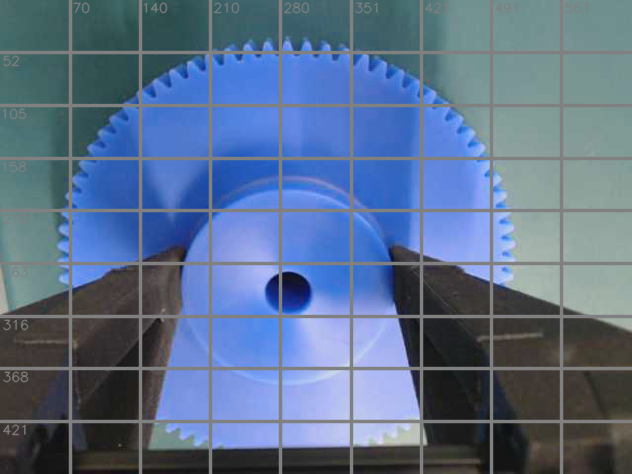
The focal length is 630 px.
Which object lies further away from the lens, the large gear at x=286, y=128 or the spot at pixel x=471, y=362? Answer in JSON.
{"result": "large gear at x=286, y=128"}
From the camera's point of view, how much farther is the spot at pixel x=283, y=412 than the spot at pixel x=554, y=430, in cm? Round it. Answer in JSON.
{"result_cm": 10}
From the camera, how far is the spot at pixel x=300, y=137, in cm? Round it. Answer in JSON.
{"result_cm": 15}
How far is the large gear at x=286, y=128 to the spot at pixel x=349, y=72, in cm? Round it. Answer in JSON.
{"result_cm": 2}
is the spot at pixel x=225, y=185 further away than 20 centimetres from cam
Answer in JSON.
{"result": false}
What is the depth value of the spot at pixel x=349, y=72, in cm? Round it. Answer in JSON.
{"result_cm": 15}
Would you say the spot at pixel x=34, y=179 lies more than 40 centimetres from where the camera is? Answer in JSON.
{"result": false}
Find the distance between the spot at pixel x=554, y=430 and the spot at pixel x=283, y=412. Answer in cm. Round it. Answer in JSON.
{"result_cm": 11}
